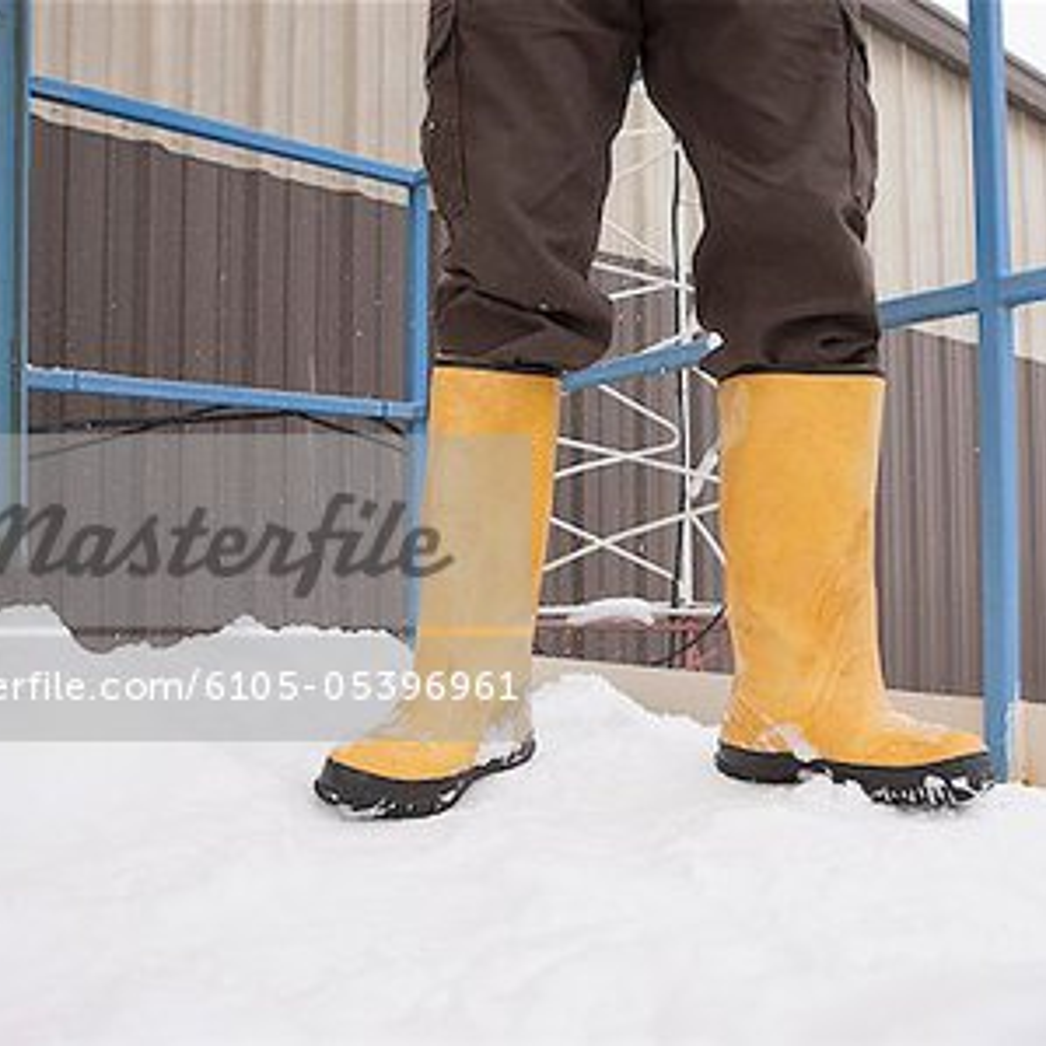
**Question:** Could you estimate how far the black boot sole at (x=869, y=778) is from the camera? Give it in m. Just the number.
**Answer:** 1.16

**Question:** Can you tell how far the spot at pixel (x=561, y=50) is from the camera? Give it in m. Just the number.
**Answer:** 1.20

**Question:** Does the yellow rubber boot at (x=467, y=603) lie beyond 0.68 metres of the camera?
**Answer:** yes

**Question:** I want to know how far the spot at pixel (x=820, y=57) is from the camera. Give it in m. Just the number.
**Answer:** 1.20

**Question:** please estimate depth for the spot at pixel (x=442, y=767)
Give it in m. Just the number.
**Answer:** 1.17

**Question:** How far is the spot at pixel (x=564, y=309) from me, looking through this camera? Give it in m. Just the number.
**Answer:** 1.22

**Question:** Not the pixel distance, the real one: how far is the black boot sole at (x=869, y=778) from the yellow rubber boot at (x=467, y=603)? Give it in m. Just the number.
**Answer:** 0.38

